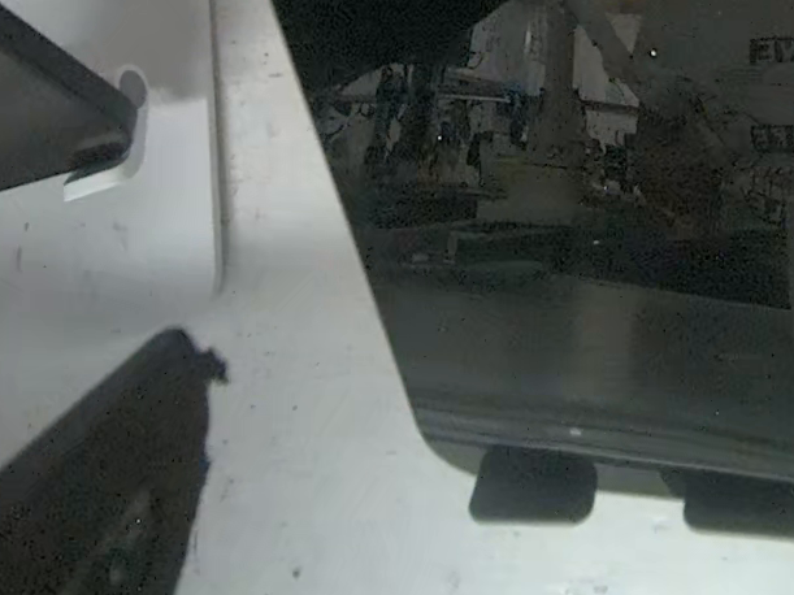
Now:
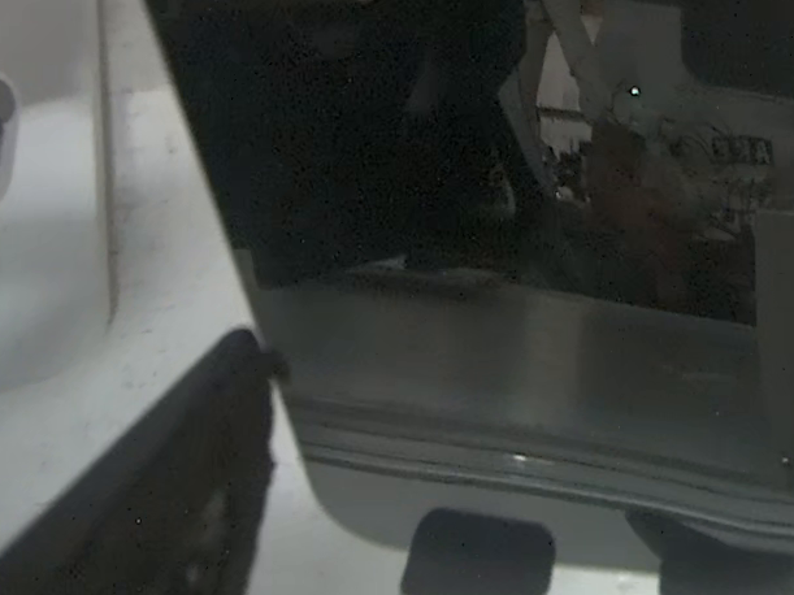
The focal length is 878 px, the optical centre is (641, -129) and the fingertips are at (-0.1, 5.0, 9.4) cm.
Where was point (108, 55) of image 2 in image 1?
[219, 50]
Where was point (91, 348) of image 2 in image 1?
[209, 301]
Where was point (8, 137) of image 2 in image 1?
[141, 119]
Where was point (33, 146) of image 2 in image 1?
[160, 127]
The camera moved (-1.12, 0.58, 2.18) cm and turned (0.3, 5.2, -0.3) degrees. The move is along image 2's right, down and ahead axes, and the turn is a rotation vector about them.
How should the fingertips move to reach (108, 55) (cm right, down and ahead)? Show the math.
Same point in image 1: (219, 50)
Lens distortion: small
Corrected for the turn = (219, 50) rotated by (-0.3, -5.2, 0.3) degrees = (115, 61)
Shift in x = 115 - 108 = 7 px, too small to triangulate
Estimated depth ~ 21.4 cm
Right of the camera ~ -13.0 cm
Down from the camera ~ 4.2 cm
Offset = (right, down, depth) - fingertips = (-13.0, 4.2, 21.4) - (-0.1, 5.0, 9.4) = (-12.9, -0.8, 12.0) cm
Between the fingers? no
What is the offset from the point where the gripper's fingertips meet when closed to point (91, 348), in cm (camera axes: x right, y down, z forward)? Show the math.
Same point in image 1: (209, 301)
Lens distortion: small, but non-square pixels can throw off triangulation
Estimated depth ~ 19.5 cm
Right of the camera ~ -12.3 cm
Down from the camera ~ 10.0 cm
Offset = (right, down, depth) - fingertips = (-12.3, 10.0, 19.5) - (-0.1, 5.0, 9.4) = (-12.2, 5.0, 10.1) cm
Between the fingers? no
